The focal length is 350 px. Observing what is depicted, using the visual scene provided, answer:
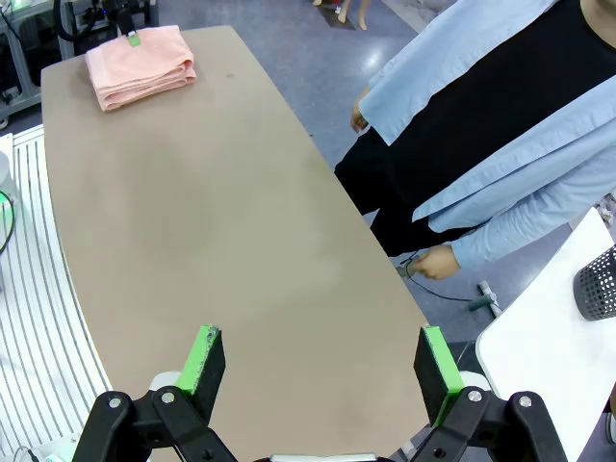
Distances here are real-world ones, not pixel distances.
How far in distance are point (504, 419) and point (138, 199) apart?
67.4cm

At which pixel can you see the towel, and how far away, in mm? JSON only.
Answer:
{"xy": [140, 65], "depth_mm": 687}

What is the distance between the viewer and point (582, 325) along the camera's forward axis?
0.862m

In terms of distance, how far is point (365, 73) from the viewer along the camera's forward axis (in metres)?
2.478

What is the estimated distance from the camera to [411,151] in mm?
676

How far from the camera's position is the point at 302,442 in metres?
0.520

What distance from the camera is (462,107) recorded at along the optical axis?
55.4 centimetres

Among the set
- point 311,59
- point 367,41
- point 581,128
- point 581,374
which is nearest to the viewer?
point 581,128

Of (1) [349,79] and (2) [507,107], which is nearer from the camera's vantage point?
(2) [507,107]

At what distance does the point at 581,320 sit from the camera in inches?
34.18

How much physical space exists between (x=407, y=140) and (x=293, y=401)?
1.790ft

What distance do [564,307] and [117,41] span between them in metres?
1.479

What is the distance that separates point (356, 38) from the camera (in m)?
2.699

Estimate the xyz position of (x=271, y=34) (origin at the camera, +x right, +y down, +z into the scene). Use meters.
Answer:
(-0.295, -1.568, 2.364)

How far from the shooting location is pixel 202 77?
2.629 ft

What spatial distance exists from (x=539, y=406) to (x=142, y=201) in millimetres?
677

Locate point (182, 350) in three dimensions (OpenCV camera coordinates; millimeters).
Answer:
(-212, 188, 531)

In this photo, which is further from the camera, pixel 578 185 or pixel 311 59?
pixel 311 59
